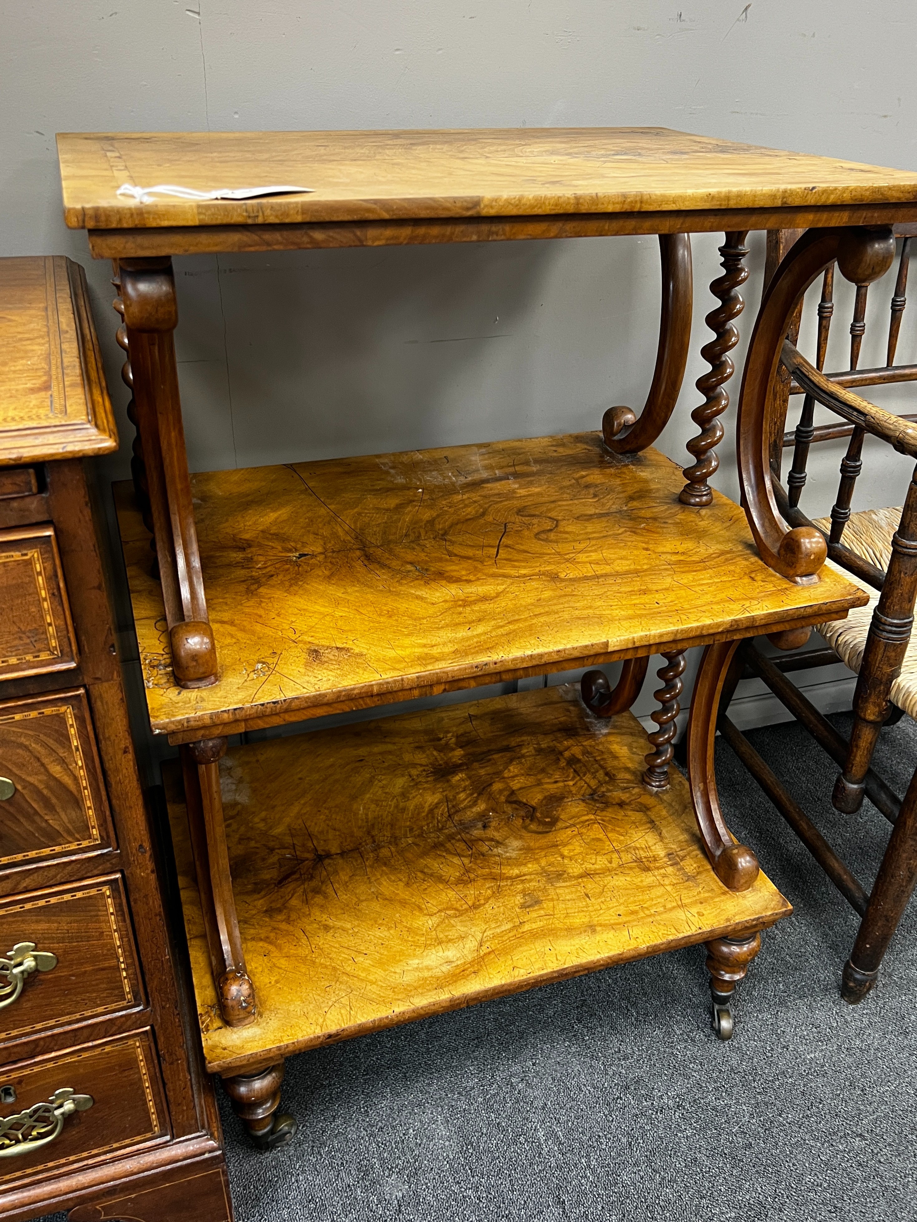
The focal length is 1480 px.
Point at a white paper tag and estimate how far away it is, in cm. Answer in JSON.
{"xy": [208, 194], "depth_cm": 96.0}
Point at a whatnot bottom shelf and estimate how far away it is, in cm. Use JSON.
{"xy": [448, 868], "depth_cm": 136.3}
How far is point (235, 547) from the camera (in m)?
1.230
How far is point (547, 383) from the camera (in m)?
1.476
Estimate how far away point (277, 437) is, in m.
1.395
